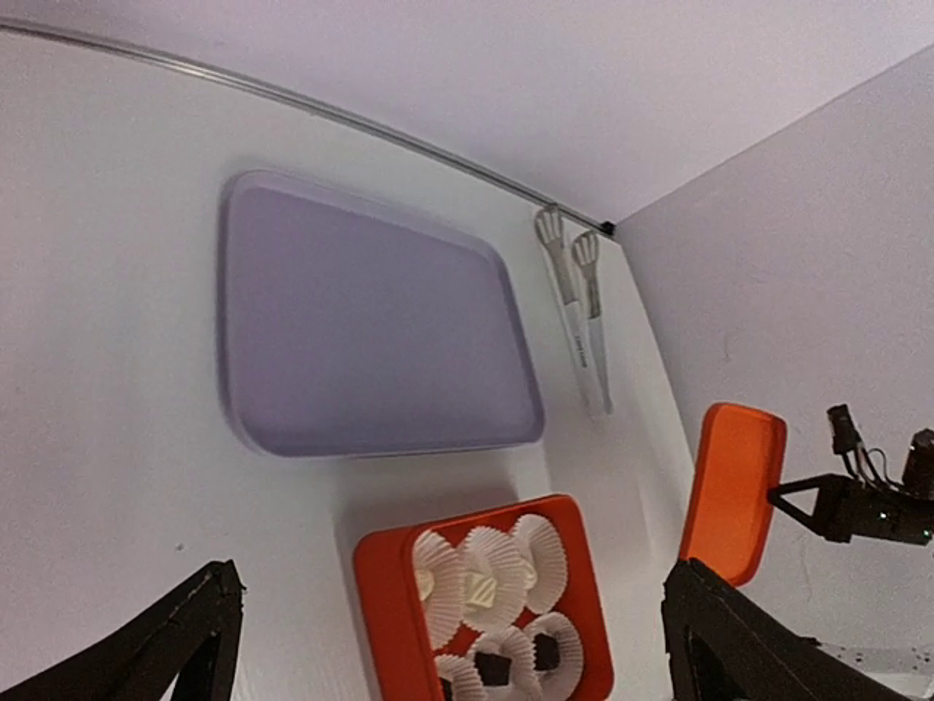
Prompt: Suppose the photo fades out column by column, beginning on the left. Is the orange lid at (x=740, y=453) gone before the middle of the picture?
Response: No

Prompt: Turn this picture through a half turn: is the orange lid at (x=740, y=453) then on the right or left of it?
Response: Left

